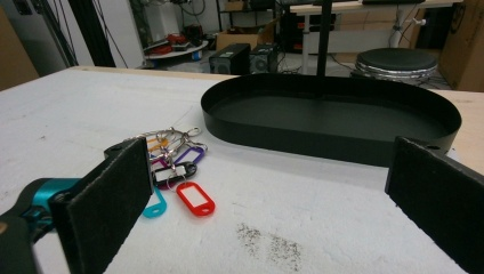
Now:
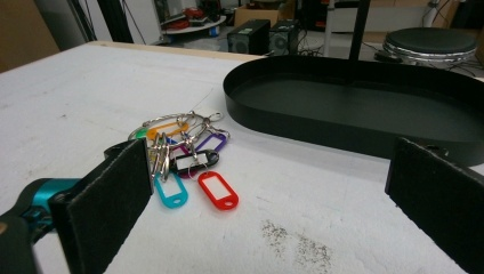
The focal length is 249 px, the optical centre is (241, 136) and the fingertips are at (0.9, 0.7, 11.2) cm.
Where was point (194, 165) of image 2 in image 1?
[172, 177]
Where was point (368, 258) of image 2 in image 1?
[334, 251]
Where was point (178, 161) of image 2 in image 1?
[157, 174]
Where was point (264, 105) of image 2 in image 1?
[240, 120]
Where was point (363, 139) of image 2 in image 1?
[330, 145]
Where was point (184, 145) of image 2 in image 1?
[163, 159]
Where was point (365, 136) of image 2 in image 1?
[332, 142]
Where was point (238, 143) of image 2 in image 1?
[215, 155]
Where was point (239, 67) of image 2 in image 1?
[216, 86]
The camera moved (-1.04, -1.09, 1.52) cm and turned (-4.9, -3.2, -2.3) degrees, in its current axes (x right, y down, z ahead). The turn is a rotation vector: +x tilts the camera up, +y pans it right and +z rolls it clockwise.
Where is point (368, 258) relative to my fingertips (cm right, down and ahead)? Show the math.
In image 1: (334, 251)
Lens distortion: small
With the camera's turn undone = (334, 251) rotated by (4.9, 3.2, 2.3) degrees = (342, 232)
Shift in x = 342 - 368 = -26 px
Pixels from centre = 342 - 241 = 101 px
Depth = (focal length * move right - pixels from centre * move ahead) / shift = (249 * (-1.04) - 101 * 1.52) / (-26) = (-258.96 - 153.52) / (-26) = -412.48 / (-26) = 15.9 cm
Right of the camera = (x - centre x) * depth / focal length = (368 - 241) * 15.9 / 249 = 8.1 cm
Down from the camera = (y - centre y) * depth / focal length = (258 - 136) * 15.9 / 249 = 7.8 cm
From the fingertips = (right, down, depth) - fingertips = (8.1, 7.8, 15.9) - (0.9, 0.7, 11.2) = (7.2, 7.1, 4.7) cm
Between the fingers? no
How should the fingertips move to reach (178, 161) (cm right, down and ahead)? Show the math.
In image 1: (157, 174)
Lens distortion: small
With the camera's turn undone = (157, 174) rotated by (4.9, 3.2, 2.3) degrees = (172, 149)
Shift in y = 149 - 161 = -12 px
Pixels from centre = 149 - 136 = 13 px
Depth = (focal length * move down - pixels from centre * move ahead) / shift = (249 * (-1.09) - 13 * 1.52) / (-12) = (-271.41 - 19.76) / (-12) = -291.17 / (-12) = 24.3 cm
Right of the camera = (x - centre x) * depth / focal length = (178 - 241) * 24.3 / 249 = -6.1 cm
Down from the camera = (y - centre y) * depth / focal length = (161 - 136) * 24.3 / 249 = 2.4 cm
From the fingertips = (right, down, depth) - fingertips = (-6.1, 2.4, 24.3) - (0.9, 0.7, 11.2) = (-7.0, 1.7, 13.1) cm
Between the fingers? no
